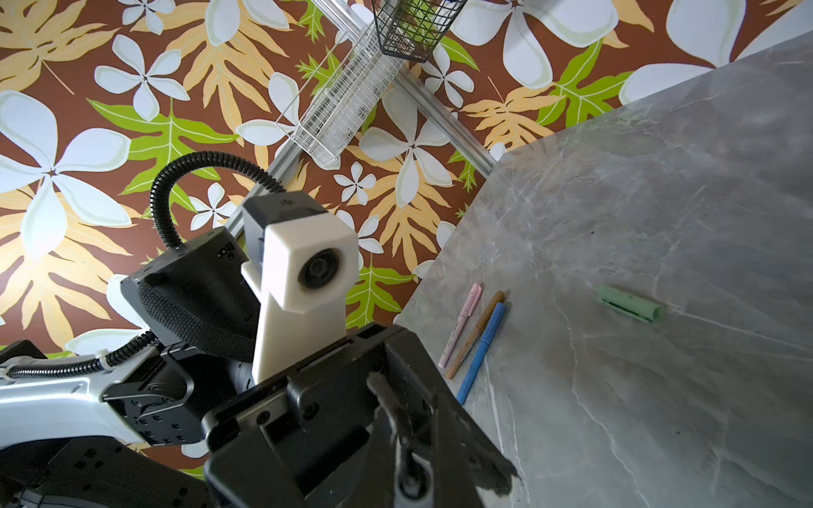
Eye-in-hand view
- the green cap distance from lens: 25.7 cm
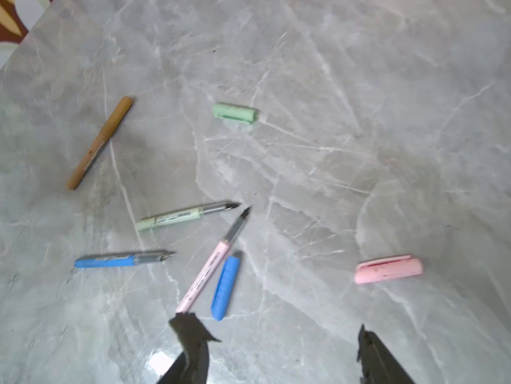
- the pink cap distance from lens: 23.4 cm
